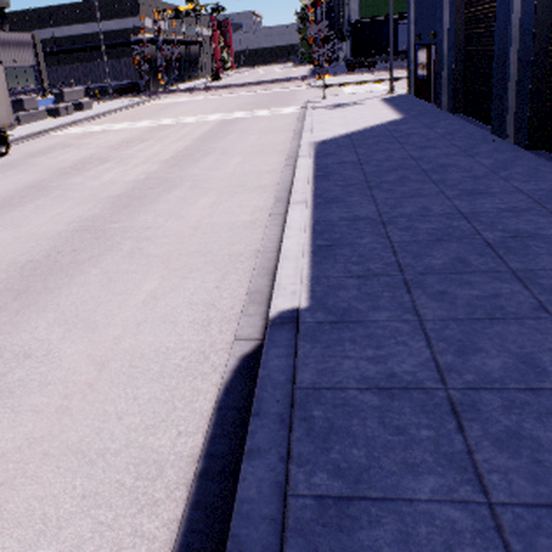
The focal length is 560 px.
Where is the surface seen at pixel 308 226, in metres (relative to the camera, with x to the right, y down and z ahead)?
(0.49, -0.85, 9.35)

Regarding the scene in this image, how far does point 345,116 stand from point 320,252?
1662 centimetres

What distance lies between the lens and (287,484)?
3900 mm

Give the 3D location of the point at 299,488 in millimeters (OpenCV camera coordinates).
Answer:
(134, 1407, 3868)

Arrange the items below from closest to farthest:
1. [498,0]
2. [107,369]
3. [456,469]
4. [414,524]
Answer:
[414,524] < [456,469] < [107,369] < [498,0]

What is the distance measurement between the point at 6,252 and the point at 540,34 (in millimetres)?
12546

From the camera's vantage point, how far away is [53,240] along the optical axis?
10.7 m

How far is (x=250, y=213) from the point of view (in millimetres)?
11333

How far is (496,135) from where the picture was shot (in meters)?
15.6

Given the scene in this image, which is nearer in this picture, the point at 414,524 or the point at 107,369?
the point at 414,524

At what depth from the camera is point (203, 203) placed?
1247 centimetres

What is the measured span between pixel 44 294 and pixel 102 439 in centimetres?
391

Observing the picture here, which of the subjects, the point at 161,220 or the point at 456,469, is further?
the point at 161,220

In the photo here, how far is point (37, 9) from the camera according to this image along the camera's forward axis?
6129 centimetres

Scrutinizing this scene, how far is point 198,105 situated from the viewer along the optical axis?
4049 cm

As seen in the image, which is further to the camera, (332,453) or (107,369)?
(107,369)

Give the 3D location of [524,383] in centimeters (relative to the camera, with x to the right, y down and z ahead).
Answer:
(199, 86, 487)

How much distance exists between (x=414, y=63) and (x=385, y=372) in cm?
2724

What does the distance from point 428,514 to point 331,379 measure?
1.59 m

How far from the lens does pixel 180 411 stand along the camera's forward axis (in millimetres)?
5182

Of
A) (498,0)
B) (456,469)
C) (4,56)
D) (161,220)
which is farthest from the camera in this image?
(4,56)

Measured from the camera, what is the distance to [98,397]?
546 centimetres

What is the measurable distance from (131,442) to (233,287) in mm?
3356
